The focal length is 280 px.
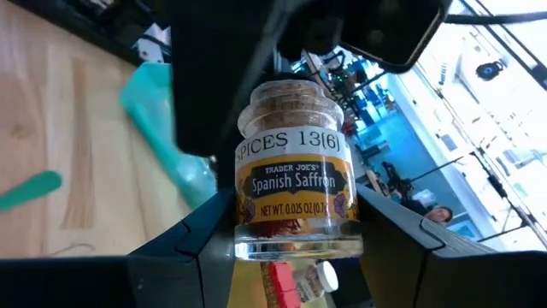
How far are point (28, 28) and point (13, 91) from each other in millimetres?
106

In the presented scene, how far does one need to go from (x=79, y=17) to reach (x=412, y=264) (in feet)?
1.616

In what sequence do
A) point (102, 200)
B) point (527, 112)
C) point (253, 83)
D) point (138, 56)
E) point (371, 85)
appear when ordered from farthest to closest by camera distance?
1. point (371, 85)
2. point (527, 112)
3. point (138, 56)
4. point (102, 200)
5. point (253, 83)

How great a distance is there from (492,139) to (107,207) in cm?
419.7

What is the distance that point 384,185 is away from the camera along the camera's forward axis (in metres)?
3.229

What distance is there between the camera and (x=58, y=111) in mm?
312

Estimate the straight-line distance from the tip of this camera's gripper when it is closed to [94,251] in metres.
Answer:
0.259

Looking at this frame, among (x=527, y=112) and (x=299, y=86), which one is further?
(x=527, y=112)

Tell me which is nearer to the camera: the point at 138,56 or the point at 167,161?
the point at 167,161

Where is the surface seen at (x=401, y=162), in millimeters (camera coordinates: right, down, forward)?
(1737, 141, 3796)

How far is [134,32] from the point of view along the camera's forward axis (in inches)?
16.66

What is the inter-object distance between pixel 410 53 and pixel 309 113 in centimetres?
8.8

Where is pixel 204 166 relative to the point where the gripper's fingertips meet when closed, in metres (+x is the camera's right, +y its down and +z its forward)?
(-0.115, 0.002, 0.317)

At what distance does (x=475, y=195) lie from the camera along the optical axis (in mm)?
3380

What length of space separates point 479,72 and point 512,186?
4.650 feet

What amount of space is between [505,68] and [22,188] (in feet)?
14.453

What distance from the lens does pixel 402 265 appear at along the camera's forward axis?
0.075m

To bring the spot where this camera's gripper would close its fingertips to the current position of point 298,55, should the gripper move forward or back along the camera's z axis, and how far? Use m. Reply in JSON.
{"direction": "forward", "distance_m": 0.046}

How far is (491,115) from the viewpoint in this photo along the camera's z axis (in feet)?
11.188

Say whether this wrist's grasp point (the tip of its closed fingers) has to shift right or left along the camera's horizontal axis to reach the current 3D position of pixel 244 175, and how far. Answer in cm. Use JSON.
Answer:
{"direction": "left", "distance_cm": 2.0}

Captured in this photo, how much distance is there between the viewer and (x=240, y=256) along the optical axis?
8.9 cm

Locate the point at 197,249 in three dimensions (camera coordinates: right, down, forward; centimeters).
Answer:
(-1.7, 2.1, 6.2)

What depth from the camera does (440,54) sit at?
3.774 meters

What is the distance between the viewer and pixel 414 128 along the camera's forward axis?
12.450ft

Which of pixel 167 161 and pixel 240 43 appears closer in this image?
pixel 240 43

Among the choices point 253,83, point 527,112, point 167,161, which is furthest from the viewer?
point 527,112

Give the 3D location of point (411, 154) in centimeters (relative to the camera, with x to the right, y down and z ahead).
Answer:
(185.8, 2.5, 375.5)
